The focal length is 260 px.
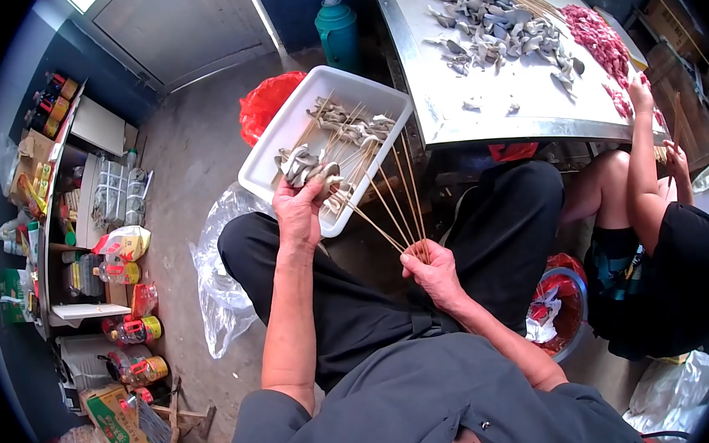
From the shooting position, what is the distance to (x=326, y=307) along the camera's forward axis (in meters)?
0.405

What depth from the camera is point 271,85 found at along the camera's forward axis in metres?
0.695

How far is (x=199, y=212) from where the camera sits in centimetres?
90.1

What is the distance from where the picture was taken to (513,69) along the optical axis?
0.341 metres

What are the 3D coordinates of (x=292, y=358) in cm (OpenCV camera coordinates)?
(-9.0, 19.5, 32.3)

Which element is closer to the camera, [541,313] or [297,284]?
[297,284]

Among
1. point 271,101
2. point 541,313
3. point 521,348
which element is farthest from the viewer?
point 271,101

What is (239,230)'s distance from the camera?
38.2 cm

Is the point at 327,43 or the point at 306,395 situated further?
the point at 327,43

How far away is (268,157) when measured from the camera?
1.905 feet

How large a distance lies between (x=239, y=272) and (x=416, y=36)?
1.699ft

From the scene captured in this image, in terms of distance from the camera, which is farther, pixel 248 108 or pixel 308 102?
pixel 248 108

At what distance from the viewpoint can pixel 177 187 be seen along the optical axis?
0.943 metres

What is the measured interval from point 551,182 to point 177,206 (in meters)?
1.233

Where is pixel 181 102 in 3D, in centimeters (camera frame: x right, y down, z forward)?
(-93.9, -65.0, 105.1)

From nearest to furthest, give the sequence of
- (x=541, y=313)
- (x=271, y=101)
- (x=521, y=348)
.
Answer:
(x=521, y=348), (x=541, y=313), (x=271, y=101)

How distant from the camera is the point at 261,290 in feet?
1.263

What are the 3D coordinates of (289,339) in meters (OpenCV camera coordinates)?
(-0.093, 0.167, 0.330)

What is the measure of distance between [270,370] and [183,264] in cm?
81.1

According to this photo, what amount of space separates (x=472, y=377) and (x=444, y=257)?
19.4cm

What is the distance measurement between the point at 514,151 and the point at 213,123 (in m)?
1.186

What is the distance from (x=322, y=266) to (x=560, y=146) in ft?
3.401

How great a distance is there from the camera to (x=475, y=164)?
80.5cm
